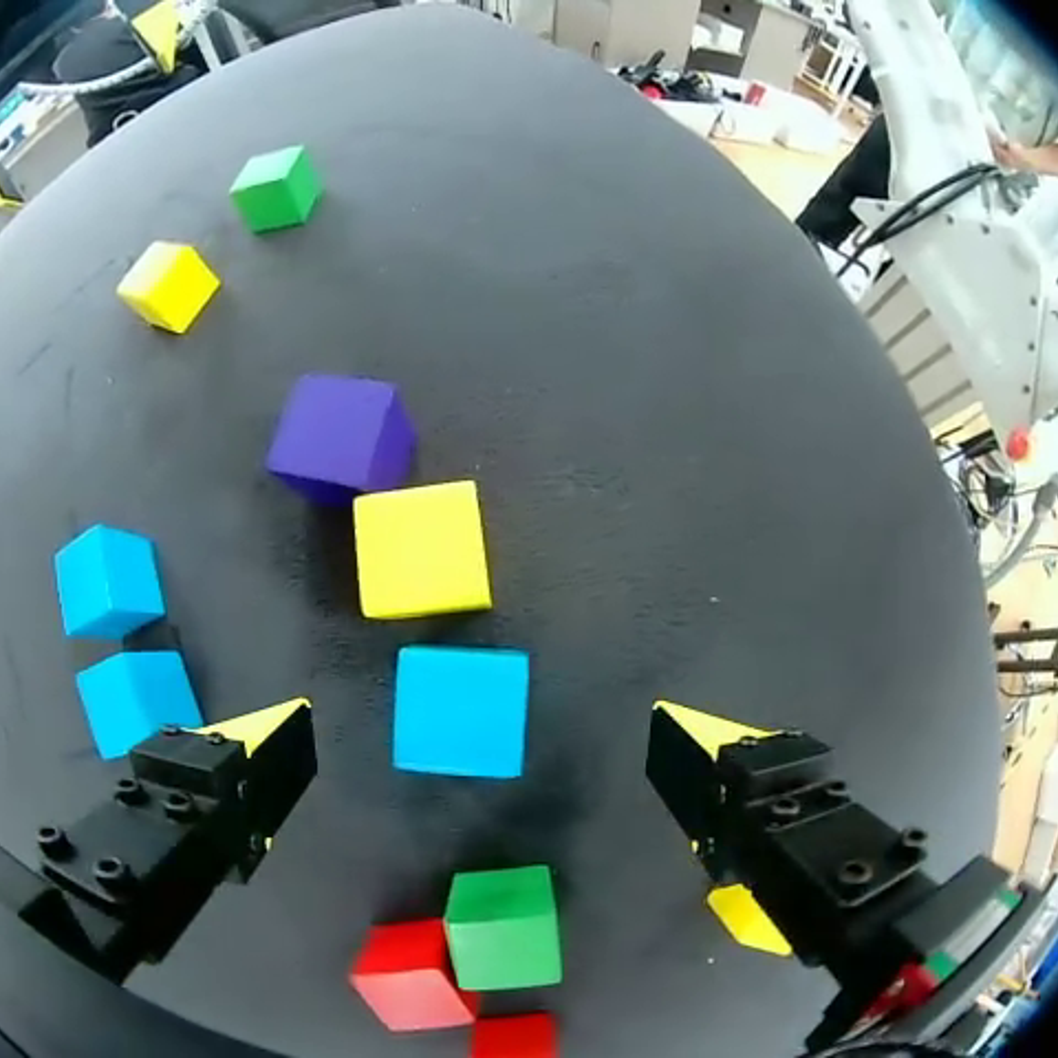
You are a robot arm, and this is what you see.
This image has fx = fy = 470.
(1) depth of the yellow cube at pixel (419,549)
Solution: approx. 10.9 centimetres
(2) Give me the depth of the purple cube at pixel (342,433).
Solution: approx. 11.5 centimetres
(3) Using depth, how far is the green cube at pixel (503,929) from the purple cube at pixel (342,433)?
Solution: approx. 14.0 centimetres
